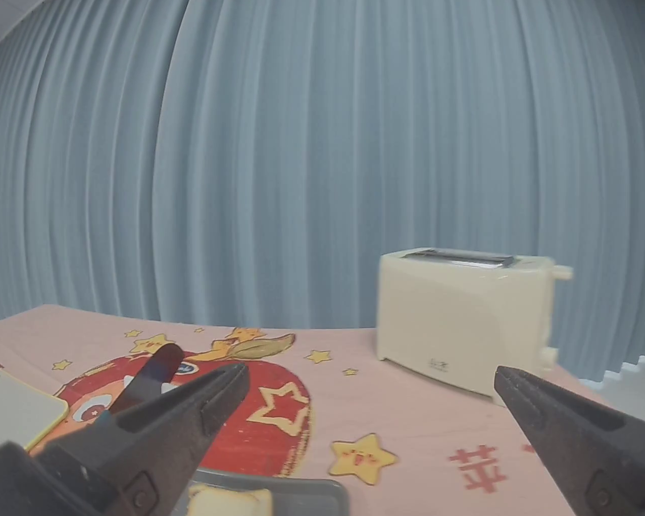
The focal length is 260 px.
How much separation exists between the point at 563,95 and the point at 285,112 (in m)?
1.209

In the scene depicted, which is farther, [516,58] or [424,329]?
[516,58]

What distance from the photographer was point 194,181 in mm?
983

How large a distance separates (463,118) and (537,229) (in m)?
0.555

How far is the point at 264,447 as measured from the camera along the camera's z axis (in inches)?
8.87

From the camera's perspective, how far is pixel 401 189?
2.944 feet

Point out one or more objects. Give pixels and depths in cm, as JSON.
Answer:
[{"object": "toaster", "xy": [460, 313], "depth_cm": 25.9}]

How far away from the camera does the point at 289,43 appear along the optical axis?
2.811ft

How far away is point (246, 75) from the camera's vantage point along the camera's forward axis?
892 mm

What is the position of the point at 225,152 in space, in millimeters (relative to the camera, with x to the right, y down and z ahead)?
(-390, -404, 975)

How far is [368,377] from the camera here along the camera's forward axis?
0.331 meters

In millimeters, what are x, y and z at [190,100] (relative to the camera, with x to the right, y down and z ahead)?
(-572, -634, 949)

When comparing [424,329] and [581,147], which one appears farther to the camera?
[581,147]

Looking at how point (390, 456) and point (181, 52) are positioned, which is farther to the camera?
point (181, 52)

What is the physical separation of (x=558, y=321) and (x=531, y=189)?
2.110 ft

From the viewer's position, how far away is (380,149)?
34.93 inches

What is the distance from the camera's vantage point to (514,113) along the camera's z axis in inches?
30.62

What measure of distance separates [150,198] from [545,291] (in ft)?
4.171
